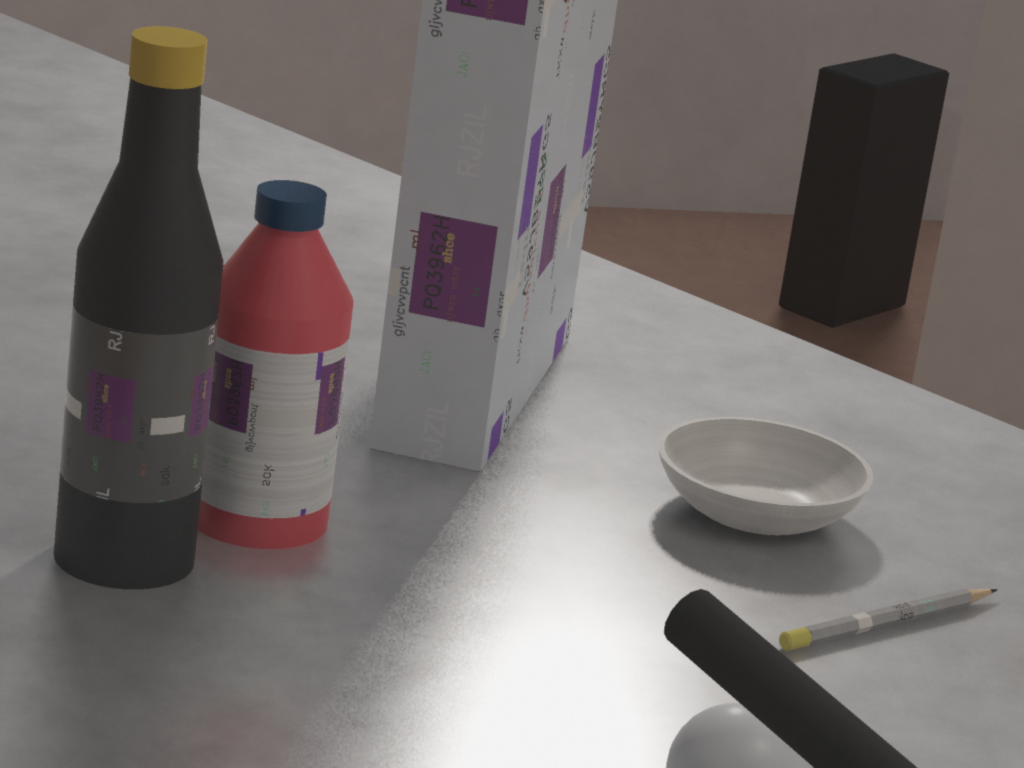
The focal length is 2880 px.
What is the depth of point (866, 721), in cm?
118.1
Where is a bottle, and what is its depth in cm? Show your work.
Location: (277, 378)
Opposite edges: (262, 548), (298, 181)
Span in the image = sqrt((298 - 262)^2 + (548 - 181)^2) = 369 px
Actual span: about 16.1 cm
Depth = focal length * actual span / span in the image = 2880 * 16.1 / 369 = 125.7 cm
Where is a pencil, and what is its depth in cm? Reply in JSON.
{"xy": [880, 618], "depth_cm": 126.0}
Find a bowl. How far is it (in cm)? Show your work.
Location: (763, 473)
Opposite edges: (660, 456), (863, 497)
Span in the image = sqrt((863 - 660)^2 + (497 - 456)^2) = 207 px
Actual span: about 9.6 cm
Depth = focal length * actual span / span in the image = 2880 * 9.6 / 207 = 133.6 cm
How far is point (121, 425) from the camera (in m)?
1.178
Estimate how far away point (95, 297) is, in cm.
116.4
